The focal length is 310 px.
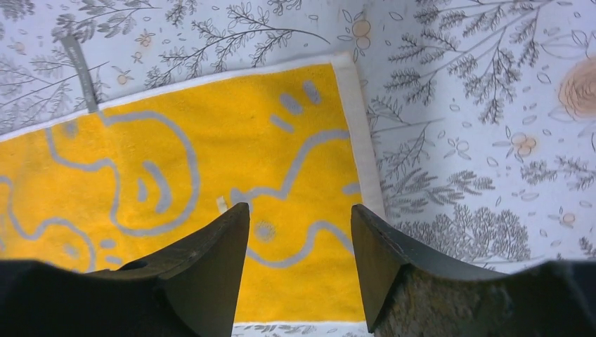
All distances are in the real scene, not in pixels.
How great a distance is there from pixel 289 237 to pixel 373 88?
144 millimetres

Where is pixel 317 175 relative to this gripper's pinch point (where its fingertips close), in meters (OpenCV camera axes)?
(0.015, -0.015, 0.102)

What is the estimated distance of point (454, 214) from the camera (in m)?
0.239

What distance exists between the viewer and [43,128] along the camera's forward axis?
0.978 ft

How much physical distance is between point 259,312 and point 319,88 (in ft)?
0.736

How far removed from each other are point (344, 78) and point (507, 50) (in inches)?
4.29

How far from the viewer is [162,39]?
0.248m

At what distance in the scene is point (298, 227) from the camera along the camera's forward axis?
0.877 feet

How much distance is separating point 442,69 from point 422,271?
18.8 cm

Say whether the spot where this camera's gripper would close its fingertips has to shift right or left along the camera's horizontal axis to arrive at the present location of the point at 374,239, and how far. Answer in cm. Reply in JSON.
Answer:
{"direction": "right", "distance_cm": 2.5}

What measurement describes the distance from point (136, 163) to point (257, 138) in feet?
0.404

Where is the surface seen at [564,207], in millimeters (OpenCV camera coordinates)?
(193, 26, 221)

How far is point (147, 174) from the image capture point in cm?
28.4

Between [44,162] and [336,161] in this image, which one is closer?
[336,161]

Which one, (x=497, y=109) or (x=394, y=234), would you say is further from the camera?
(x=497, y=109)

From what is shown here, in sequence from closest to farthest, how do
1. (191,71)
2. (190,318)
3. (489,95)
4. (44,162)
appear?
1. (190,318)
2. (489,95)
3. (191,71)
4. (44,162)

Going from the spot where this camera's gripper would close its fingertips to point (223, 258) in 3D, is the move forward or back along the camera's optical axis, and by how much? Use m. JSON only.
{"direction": "back", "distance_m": 0.048}

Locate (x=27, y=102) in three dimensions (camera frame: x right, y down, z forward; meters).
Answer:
(-0.267, -0.068, 0.294)

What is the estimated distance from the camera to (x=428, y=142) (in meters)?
0.228

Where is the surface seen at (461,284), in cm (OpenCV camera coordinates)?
(2.5, 1.7, 4.6)

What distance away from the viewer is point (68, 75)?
27.6 centimetres

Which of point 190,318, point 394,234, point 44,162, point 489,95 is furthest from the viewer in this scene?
point 44,162

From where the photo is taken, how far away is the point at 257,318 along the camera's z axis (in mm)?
309

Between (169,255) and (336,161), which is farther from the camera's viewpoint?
(336,161)

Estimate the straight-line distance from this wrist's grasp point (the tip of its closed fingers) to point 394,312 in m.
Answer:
0.077

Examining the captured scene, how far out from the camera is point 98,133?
0.934ft

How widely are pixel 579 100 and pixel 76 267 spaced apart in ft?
1.590
